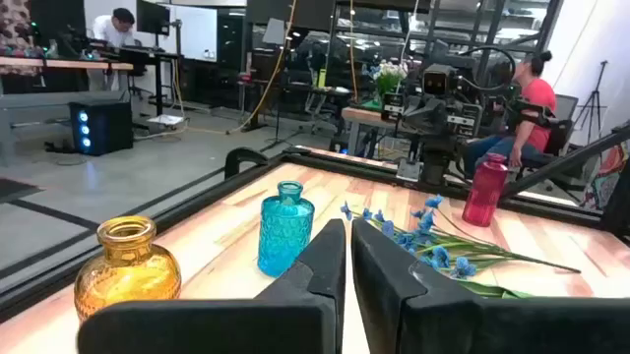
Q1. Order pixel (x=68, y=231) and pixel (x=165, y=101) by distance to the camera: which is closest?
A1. Pixel (x=68, y=231).

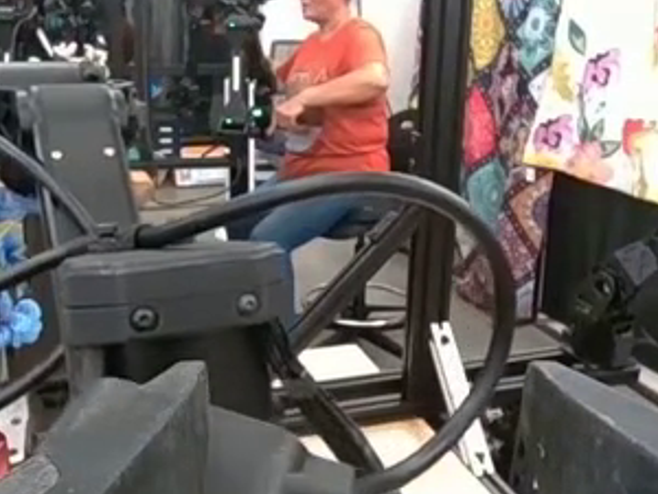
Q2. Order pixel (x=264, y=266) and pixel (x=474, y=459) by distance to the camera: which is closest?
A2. Pixel (x=264, y=266).

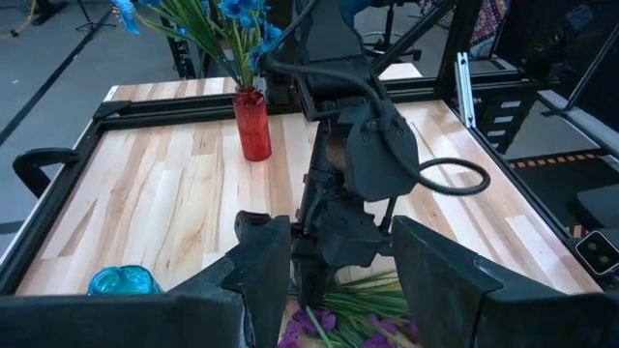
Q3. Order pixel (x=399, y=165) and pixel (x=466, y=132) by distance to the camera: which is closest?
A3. Pixel (x=399, y=165).

